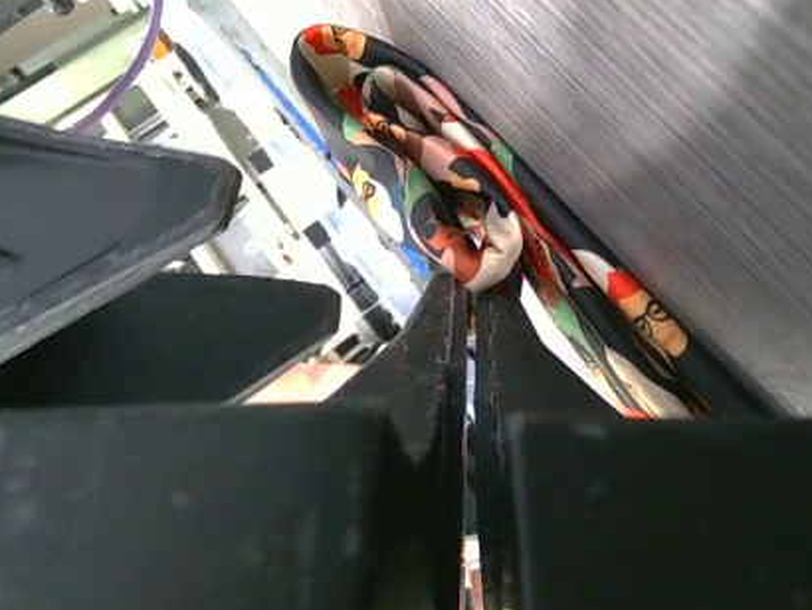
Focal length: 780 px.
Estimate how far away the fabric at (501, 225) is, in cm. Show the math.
True span ≈ 2.2 cm
Edge pixels: (453, 274), (543, 184)
Span in pixels = √((543 − 453)² + (274 − 184)²) = 127 px
Distance = focal length × true span / span in pixels = 780 × 2.2 / 127 = 13.5 cm
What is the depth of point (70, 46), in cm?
326.1
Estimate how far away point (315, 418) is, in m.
0.034
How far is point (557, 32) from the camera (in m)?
0.096
